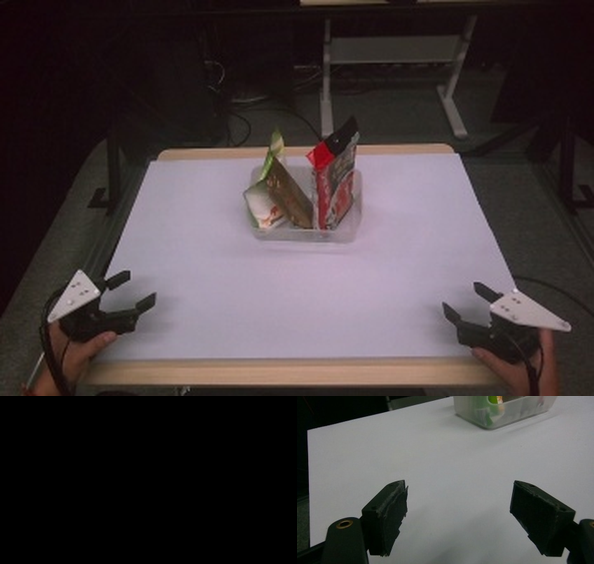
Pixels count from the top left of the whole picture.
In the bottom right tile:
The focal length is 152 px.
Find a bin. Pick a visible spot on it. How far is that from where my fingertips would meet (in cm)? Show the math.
Where the fingertips would meet: pixel (459, 488), depth: about 11.2 cm
Bin: pixel (479, 417), depth: about 29.9 cm
Ahead = object depth - fingertip depth = 29.9 - 11.2 = 18.7 cm
Right of the fingertips: about 5.8 cm
Down from the fingertips: about -13.0 cm
Distance = sqrt(ahead^2 + right^2 + down^2) = sqrt(18.7^2 + 5.8^2 + (-13.0)^2) = 23.5 cm
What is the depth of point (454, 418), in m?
0.36
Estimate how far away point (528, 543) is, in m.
0.14
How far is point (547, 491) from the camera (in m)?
0.18
